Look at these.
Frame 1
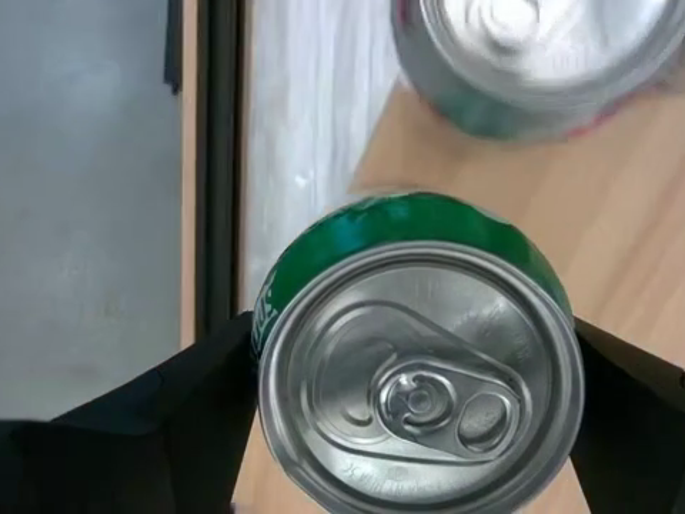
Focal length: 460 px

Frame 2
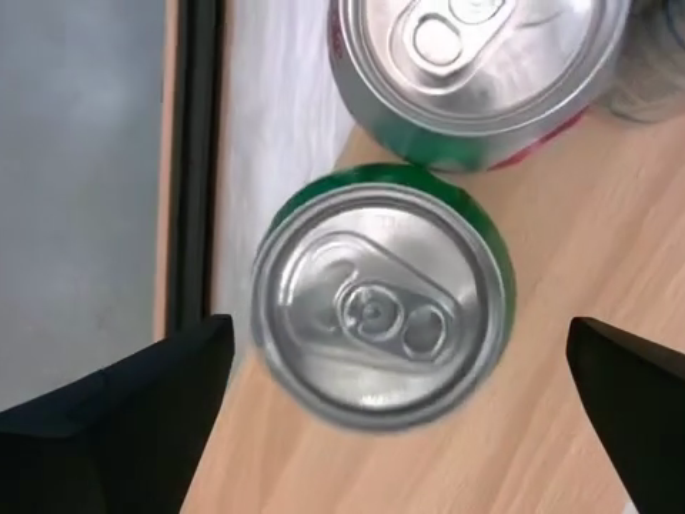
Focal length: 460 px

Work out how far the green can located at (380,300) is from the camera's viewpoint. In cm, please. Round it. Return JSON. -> {"result_cm": 10}
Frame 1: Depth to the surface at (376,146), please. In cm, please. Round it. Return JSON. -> {"result_cm": 22}
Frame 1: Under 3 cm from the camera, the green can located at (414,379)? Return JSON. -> {"result": false}
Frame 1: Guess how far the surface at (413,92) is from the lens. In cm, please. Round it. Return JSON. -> {"result_cm": 21}
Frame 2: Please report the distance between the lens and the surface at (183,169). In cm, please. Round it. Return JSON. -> {"result_cm": 26}
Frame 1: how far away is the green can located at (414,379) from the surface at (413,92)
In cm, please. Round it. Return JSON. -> {"result_cm": 17}
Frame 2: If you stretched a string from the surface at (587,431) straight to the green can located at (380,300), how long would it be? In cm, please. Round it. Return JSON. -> {"result_cm": 17}
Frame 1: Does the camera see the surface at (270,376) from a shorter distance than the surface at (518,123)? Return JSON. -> {"result": true}
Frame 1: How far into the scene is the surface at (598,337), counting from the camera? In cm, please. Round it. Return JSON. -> {"result_cm": 9}
